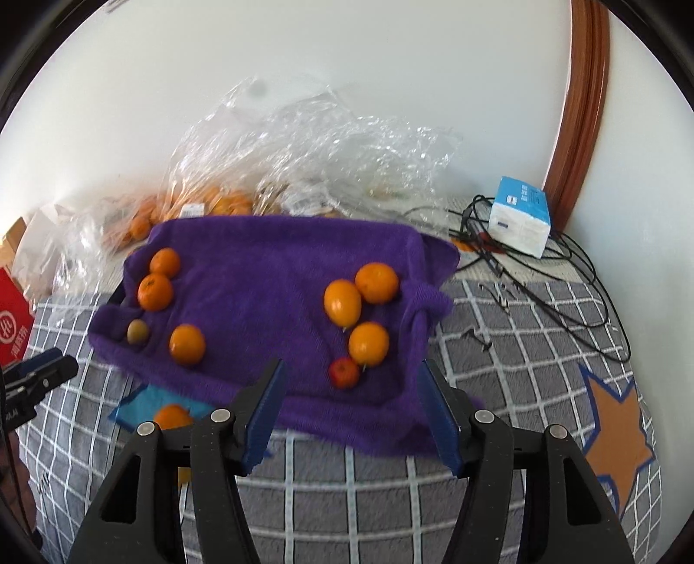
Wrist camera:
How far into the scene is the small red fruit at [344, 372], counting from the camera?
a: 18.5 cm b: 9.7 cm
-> a
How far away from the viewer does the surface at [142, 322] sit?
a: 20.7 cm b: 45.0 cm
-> a
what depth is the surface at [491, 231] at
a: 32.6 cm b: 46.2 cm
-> a
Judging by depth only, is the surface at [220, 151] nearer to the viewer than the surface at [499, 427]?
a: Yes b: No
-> b
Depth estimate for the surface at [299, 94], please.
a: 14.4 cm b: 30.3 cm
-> b
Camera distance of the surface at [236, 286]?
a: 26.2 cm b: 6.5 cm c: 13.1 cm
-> a
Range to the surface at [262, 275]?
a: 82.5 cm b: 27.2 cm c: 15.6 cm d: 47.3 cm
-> b
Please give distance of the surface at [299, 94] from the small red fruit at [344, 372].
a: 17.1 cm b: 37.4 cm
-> b
